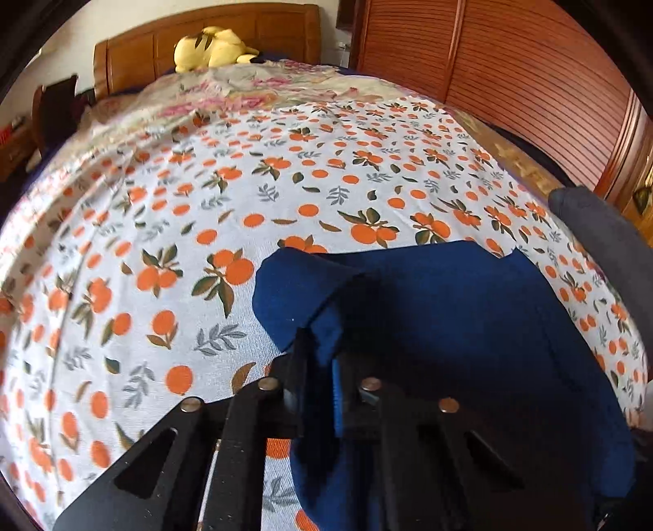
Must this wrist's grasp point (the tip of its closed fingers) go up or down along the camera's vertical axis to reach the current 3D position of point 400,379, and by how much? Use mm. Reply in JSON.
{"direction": "down", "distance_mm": 27}

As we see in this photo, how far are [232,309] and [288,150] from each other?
0.818 feet

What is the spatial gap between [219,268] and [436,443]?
7.08 inches

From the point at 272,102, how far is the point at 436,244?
0.541 meters

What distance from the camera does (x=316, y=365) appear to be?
0.106 m

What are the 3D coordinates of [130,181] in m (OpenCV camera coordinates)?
(-0.267, -0.131, 0.264)

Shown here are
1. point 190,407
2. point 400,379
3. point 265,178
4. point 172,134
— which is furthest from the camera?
point 172,134

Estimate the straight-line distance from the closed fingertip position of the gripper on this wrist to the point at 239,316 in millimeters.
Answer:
62

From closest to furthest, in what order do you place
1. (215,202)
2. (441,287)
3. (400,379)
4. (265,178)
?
(400,379) < (441,287) < (215,202) < (265,178)

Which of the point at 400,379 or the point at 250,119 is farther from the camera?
the point at 250,119

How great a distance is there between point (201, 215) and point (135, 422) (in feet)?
0.628

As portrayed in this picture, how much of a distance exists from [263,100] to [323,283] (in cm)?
61.6

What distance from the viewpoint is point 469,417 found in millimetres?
60

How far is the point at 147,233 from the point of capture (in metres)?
0.206

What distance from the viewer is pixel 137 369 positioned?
0.127 m

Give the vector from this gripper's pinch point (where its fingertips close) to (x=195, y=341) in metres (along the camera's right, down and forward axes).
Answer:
(-0.081, 0.009, 0.017)

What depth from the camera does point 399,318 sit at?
0.160m

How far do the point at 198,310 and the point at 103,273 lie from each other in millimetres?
120

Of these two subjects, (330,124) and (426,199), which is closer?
(426,199)

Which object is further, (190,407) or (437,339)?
(437,339)

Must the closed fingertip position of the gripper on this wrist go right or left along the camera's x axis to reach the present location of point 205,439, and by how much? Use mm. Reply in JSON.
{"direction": "left", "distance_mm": 35}

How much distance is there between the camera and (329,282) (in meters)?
0.122

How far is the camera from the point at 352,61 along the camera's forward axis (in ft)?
3.299

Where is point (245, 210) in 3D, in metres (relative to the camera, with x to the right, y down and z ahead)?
(-0.072, -0.062, 0.231)

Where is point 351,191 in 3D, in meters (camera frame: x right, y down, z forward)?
(0.034, -0.089, 0.260)

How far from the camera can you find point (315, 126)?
385 mm

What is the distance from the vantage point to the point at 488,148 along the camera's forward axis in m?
0.388
